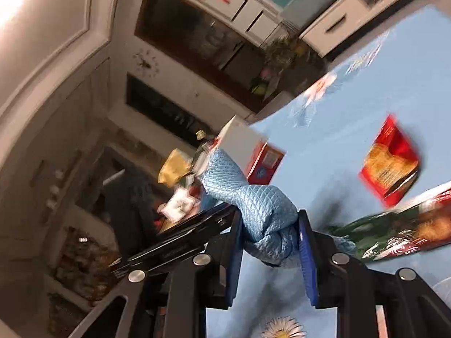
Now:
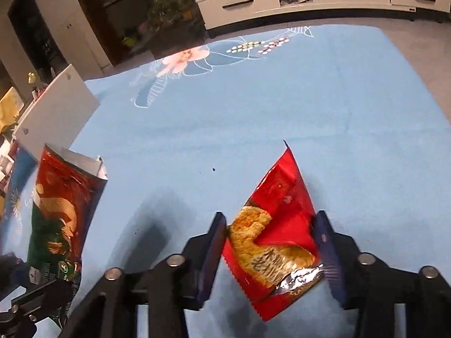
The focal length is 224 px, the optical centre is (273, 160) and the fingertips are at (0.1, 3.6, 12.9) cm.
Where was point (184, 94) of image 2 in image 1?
[330, 108]
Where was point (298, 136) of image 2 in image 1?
[403, 104]
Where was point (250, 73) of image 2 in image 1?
[368, 78]
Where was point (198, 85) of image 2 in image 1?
[337, 98]
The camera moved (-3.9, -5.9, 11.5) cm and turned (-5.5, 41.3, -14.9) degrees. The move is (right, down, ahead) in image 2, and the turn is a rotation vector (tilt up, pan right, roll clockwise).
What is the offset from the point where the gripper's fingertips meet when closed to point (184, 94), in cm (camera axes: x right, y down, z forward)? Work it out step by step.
In image 1: (330, 108)
Lens distortion: too large to triangulate
Depth by eye ≈ 27.2 cm
Right of the camera ≈ -11.9 cm
Down from the camera ≈ -8.8 cm
From the fingertips = (right, down, depth) - fingertips = (-11.9, -8.8, 27.2) - (0.1, 3.6, 12.9) = (-12.0, -12.4, 14.3) cm
Between the fingers? no
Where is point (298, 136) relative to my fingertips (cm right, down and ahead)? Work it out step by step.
In image 1: (403, 104)
Lens distortion: too large to triangulate
Depth by eye ≈ 18.9 cm
Right of the camera = (x - centre x) × depth / focal length = (298 - 273) × 18.9 / 224 = 2.1 cm
Down from the camera = (y - centre y) × depth / focal length = (136 - 160) × 18.9 / 224 = -2.0 cm
From the fingertips = (right, down, depth) - fingertips = (2.1, -2.0, 18.9) - (0.1, 3.6, 12.9) = (2.0, -5.6, 6.0) cm
Between the fingers? no
